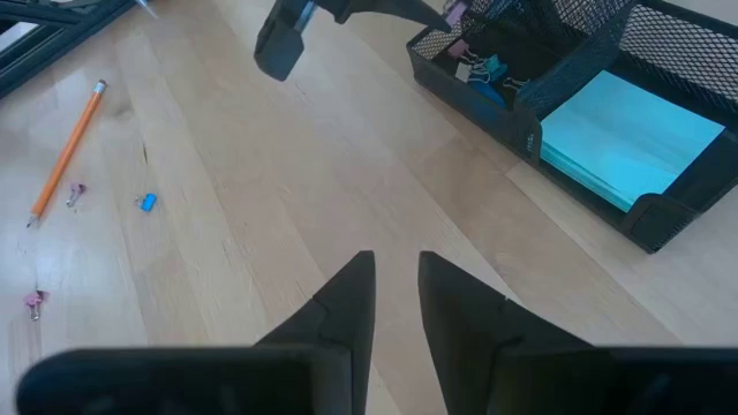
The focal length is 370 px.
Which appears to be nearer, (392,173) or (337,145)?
(392,173)

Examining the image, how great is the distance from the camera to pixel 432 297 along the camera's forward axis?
0.090 meters

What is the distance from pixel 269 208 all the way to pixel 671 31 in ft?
0.942

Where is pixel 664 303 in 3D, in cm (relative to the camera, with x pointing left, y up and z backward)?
(-15.4, -5.0, -19.1)

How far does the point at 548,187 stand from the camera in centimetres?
23.6

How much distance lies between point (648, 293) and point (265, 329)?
0.748ft

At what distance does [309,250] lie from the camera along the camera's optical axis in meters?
0.268

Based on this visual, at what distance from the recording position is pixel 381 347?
224 mm

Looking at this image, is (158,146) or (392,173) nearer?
(392,173)

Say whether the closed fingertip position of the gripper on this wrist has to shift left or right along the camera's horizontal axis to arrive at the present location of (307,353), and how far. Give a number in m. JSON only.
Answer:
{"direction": "left", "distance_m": 0.016}

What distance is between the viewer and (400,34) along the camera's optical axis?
1.100ft

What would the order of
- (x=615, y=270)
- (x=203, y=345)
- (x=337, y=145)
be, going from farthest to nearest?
(x=337, y=145)
(x=203, y=345)
(x=615, y=270)

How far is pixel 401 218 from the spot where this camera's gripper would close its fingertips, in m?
0.149

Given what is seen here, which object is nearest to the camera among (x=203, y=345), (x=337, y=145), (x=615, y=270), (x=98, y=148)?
(x=615, y=270)

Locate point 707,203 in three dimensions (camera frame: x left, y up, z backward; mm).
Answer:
(-172, 2, -188)

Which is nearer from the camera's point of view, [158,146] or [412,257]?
[412,257]

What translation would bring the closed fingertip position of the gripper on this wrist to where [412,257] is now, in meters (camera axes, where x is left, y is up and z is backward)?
(-0.018, -0.014, -0.134)

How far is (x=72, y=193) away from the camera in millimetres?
383

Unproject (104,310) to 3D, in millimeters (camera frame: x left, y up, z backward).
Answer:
(216, -84, -302)

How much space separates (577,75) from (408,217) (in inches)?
5.55

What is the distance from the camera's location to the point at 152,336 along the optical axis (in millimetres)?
277

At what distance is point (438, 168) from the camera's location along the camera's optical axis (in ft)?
0.870

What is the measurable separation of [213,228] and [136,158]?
146mm

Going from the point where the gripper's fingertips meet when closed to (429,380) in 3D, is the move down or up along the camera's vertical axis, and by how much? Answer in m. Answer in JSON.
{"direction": "down", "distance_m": 0.079}

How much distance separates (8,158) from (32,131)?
41mm

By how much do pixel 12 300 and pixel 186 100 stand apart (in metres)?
0.246

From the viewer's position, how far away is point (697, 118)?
220 mm
